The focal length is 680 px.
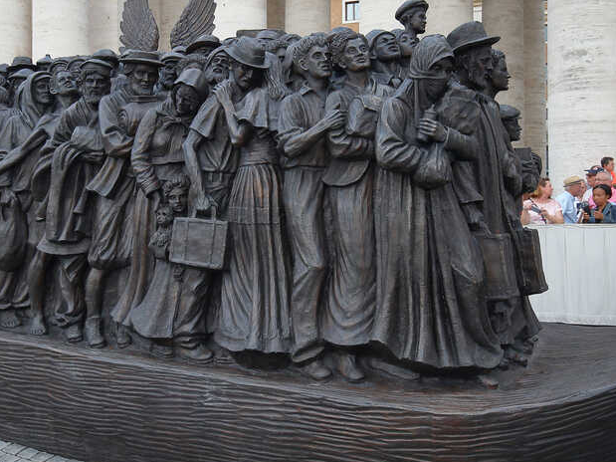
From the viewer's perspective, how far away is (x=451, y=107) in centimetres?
382

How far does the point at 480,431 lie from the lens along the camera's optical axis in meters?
3.13

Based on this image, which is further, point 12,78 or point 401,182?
point 12,78

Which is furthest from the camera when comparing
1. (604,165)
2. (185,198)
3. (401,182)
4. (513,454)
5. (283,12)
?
(283,12)

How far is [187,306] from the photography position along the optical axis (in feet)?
13.9

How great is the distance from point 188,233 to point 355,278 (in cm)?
109

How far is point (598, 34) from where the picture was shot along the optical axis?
1276 centimetres

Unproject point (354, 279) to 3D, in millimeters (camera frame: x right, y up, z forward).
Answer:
(261, -271, 3830)

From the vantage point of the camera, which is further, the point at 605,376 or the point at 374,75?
the point at 374,75

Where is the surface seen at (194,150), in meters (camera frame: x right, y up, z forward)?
(-0.72, 0.50, 4.28)

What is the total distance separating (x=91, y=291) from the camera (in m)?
4.81

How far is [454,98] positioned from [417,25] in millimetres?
956

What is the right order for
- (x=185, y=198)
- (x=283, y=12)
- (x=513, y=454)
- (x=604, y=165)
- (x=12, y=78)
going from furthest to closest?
(x=283, y=12) > (x=604, y=165) > (x=12, y=78) > (x=185, y=198) > (x=513, y=454)

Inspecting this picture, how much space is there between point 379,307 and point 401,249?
0.34 metres

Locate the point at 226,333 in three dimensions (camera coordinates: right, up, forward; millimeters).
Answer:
(-496, -618, 4111)

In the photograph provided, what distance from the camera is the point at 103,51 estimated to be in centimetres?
525

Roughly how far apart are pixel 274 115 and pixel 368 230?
3.07 feet

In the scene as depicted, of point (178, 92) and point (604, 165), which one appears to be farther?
point (604, 165)

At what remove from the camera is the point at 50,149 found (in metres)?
5.04

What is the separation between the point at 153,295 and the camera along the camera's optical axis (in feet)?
14.5

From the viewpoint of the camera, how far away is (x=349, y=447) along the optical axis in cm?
342

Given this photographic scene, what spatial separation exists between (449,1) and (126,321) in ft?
53.6

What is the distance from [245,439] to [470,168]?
196 cm
